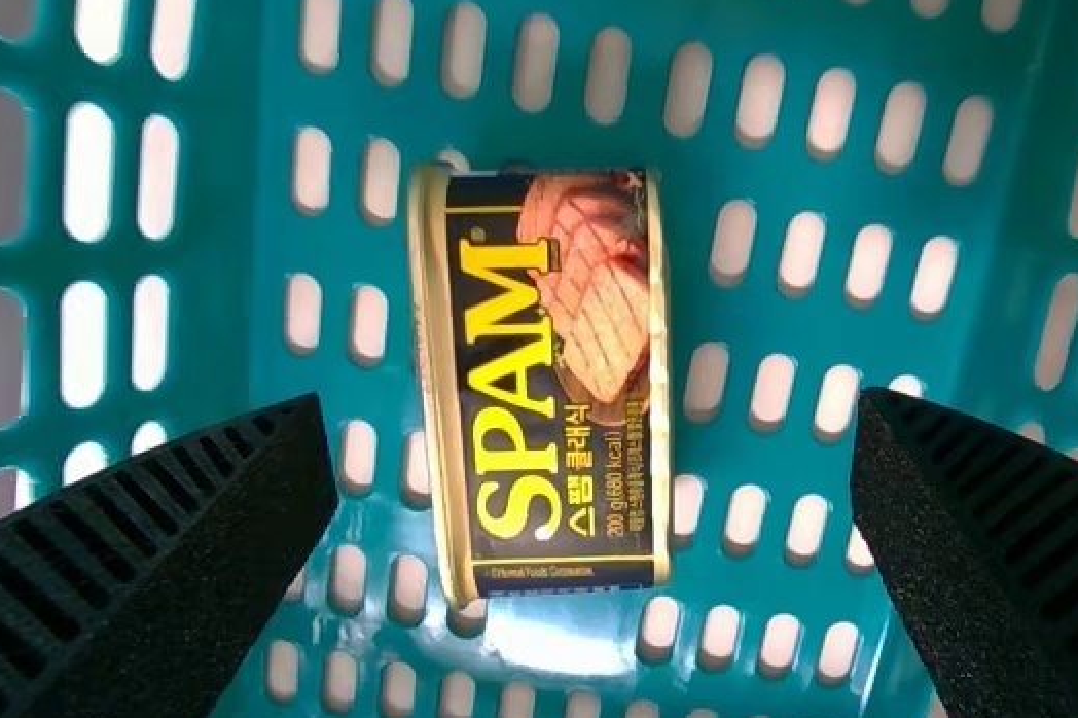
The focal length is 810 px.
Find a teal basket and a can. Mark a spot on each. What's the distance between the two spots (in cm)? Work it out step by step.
Teal basket: at (976, 163), depth: about 20.2 cm
Can: at (535, 266), depth: about 15.9 cm
Offset in the image plane: about 11.1 cm
Depth offset = 20.2 - 15.9 = 4.3 cm
Straight-line distance = sqrt(offset in the image plane^2 + depth offset^2) = sqrt(11.1^2 + 4.3^2) = 11.9 cm
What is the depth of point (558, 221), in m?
0.158
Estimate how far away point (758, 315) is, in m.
0.211
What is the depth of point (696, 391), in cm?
21.6
